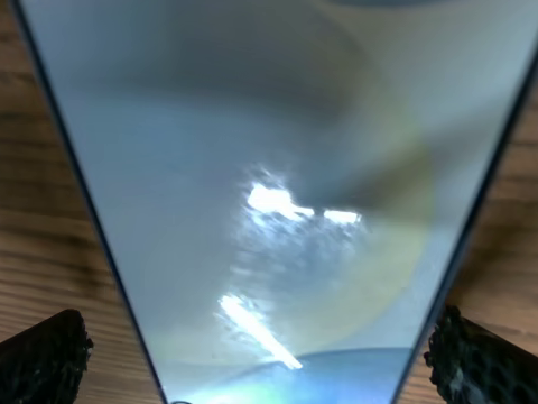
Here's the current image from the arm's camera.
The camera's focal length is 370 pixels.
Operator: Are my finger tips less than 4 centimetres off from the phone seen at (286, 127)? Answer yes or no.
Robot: No.
